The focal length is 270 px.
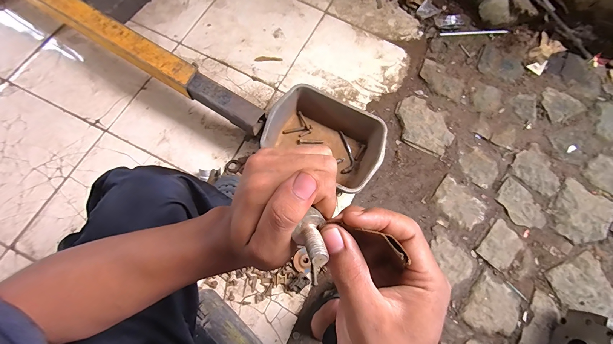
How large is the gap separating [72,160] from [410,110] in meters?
1.08

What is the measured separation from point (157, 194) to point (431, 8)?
117.1 cm

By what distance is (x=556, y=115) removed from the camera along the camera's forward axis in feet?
3.02

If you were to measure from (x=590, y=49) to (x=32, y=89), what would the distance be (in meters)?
1.94

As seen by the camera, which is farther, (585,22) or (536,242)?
(585,22)

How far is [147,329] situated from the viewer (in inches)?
12.84

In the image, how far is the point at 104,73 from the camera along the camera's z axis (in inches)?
35.59

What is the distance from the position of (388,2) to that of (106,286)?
1.24 metres

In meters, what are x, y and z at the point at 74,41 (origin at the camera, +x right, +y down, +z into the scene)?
(-0.803, -0.451, 0.923)

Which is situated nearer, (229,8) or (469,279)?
(469,279)

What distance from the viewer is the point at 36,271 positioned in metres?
0.24

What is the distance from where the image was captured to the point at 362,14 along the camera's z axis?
1040 millimetres

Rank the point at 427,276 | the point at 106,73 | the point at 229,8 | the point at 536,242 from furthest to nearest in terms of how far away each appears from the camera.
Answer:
the point at 229,8, the point at 106,73, the point at 536,242, the point at 427,276

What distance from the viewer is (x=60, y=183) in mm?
779

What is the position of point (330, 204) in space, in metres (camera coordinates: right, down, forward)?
(0.017, 0.022, 0.183)

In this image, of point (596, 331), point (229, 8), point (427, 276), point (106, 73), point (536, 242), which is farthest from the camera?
point (229, 8)

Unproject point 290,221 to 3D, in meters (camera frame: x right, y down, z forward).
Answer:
(-0.010, 0.031, 0.165)

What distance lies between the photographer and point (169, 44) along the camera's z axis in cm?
95.7

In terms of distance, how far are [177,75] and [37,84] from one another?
1.760ft

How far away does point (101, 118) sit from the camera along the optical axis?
0.85 meters

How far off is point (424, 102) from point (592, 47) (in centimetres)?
68.0

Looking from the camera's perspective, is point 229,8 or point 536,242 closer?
point 536,242

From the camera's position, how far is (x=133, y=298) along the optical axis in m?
0.24
